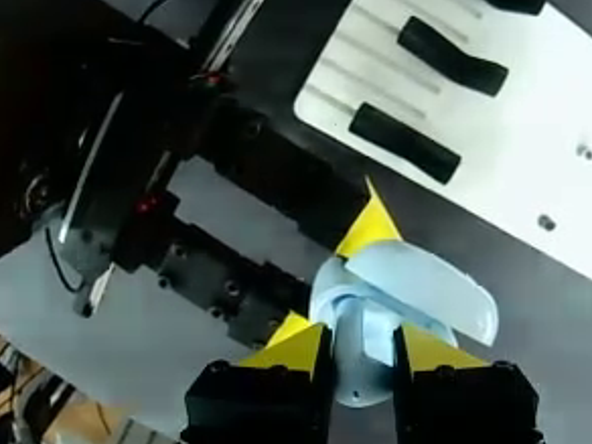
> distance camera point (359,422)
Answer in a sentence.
Point (359,422) lies at roughly 14 inches from the camera.
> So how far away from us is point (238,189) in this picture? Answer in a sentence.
Along the camera's viewing axis, point (238,189) is 12 inches out.
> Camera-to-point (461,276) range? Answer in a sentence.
From the lens, point (461,276) is about 4 inches away.
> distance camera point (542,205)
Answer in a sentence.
Point (542,205) sits 11 inches from the camera.
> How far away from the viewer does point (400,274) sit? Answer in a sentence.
Point (400,274) is at a depth of 4 inches.
